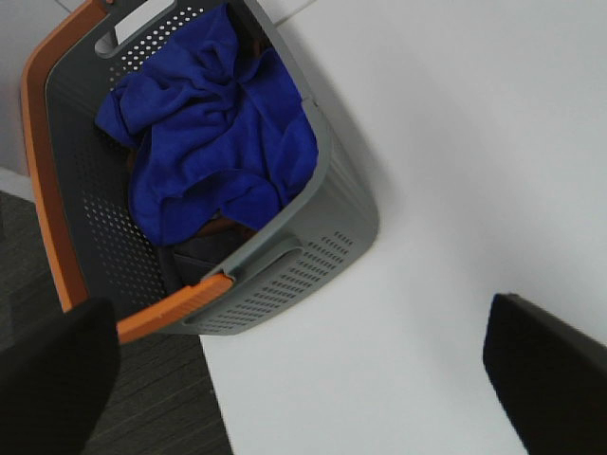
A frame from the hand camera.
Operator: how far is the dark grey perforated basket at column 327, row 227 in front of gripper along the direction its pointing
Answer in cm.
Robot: 25.3 cm
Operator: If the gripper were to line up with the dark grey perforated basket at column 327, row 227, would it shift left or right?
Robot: right
